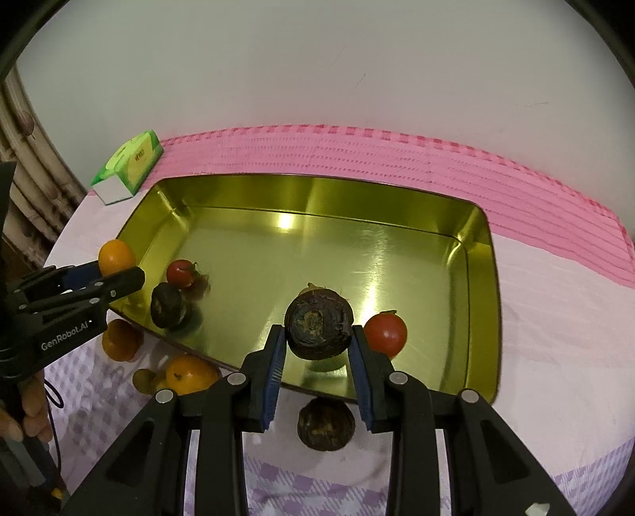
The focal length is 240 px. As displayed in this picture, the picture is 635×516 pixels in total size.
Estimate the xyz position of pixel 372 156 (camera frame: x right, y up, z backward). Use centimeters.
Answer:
(7.2, 14.4, -28.3)

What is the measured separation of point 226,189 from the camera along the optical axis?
228 millimetres

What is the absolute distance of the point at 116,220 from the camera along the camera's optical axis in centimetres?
30.0

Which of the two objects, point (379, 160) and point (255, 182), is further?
point (379, 160)

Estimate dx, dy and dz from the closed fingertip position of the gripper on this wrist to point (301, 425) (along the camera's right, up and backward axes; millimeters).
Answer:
(-11, -64, -7)

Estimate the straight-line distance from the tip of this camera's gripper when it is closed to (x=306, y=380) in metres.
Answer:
0.056

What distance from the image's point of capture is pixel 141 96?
1.032 feet

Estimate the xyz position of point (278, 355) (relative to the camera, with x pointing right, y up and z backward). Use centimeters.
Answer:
(-1.6, -3.5, -9.8)

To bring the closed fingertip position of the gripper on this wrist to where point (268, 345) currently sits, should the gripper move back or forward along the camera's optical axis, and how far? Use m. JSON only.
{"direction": "back", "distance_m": 0.029}

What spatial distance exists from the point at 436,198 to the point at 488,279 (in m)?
0.075

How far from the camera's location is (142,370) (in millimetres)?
161

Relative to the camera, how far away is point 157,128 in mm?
387

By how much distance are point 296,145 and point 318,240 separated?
0.569ft

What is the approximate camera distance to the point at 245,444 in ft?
0.470

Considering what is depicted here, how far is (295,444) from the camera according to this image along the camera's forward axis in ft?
0.466

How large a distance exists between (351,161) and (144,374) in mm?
318

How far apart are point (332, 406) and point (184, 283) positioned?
15.8 cm

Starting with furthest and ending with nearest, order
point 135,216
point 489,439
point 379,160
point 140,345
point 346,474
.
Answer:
point 379,160 → point 135,216 → point 140,345 → point 346,474 → point 489,439

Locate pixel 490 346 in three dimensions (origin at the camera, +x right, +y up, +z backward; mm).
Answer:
(110, -48, -120)

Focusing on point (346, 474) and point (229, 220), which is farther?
point (229, 220)

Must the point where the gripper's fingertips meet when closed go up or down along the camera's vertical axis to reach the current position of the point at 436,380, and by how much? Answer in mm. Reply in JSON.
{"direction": "down", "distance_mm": 44}

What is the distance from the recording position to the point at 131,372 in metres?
0.176

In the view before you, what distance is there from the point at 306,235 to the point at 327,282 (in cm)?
5.1

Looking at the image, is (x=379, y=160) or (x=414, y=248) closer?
(x=414, y=248)

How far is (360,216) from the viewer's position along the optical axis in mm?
220

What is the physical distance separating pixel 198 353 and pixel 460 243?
238 millimetres

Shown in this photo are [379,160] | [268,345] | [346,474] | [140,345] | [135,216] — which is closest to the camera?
[268,345]
